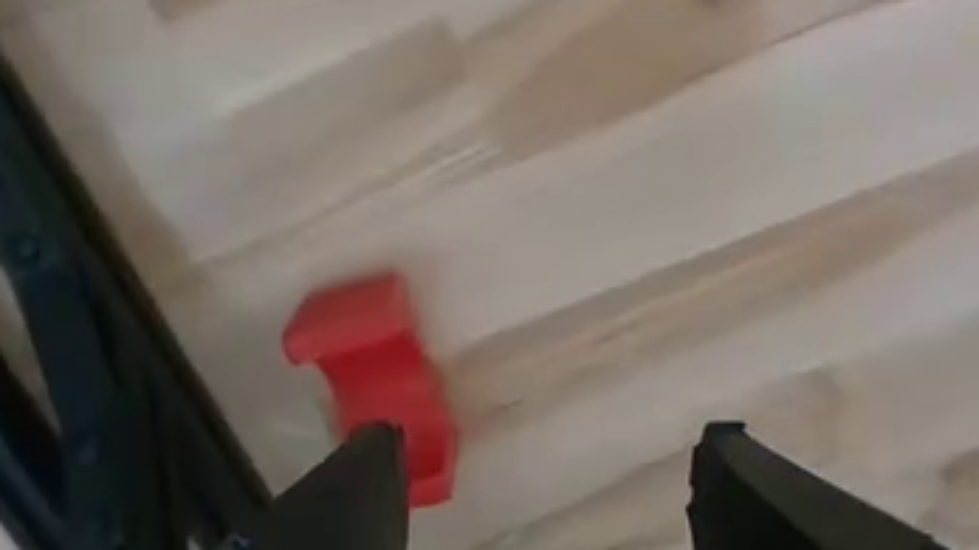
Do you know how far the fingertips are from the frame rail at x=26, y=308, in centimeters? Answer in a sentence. The frame rail at x=26, y=308 sits 18.1 cm from the gripper's fingertips.
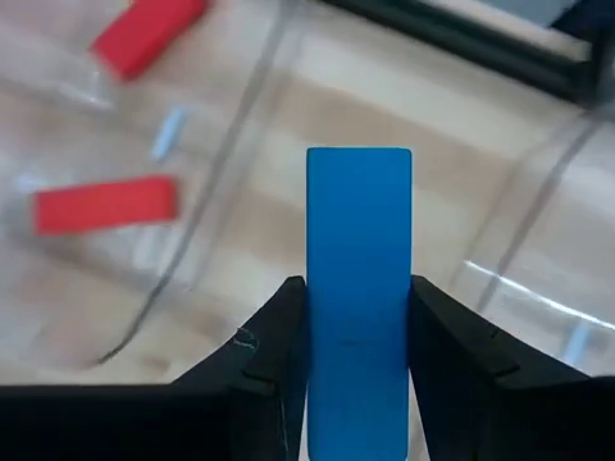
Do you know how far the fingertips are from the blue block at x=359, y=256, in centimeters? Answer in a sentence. The blue block at x=359, y=256 sits 2.0 cm from the gripper's fingertips.
